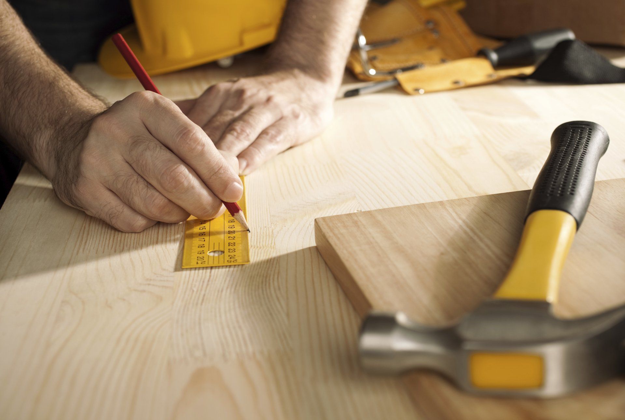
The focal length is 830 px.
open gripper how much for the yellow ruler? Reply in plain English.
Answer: Around 0.043 m, I'd say.
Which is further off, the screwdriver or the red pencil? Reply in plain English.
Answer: The screwdriver is deeper.
